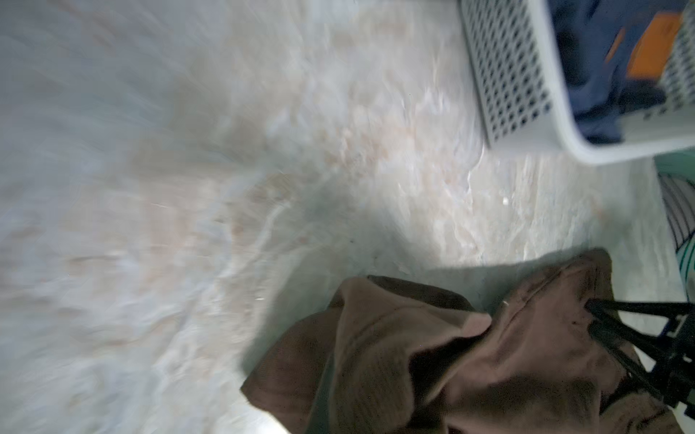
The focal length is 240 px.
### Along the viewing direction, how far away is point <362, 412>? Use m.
0.064 m

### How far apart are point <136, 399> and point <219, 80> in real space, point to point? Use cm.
26.5 cm

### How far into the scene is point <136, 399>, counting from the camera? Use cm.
19.5 cm

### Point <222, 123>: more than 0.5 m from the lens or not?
no

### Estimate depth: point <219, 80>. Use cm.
22.8 cm

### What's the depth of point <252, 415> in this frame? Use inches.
8.5 in

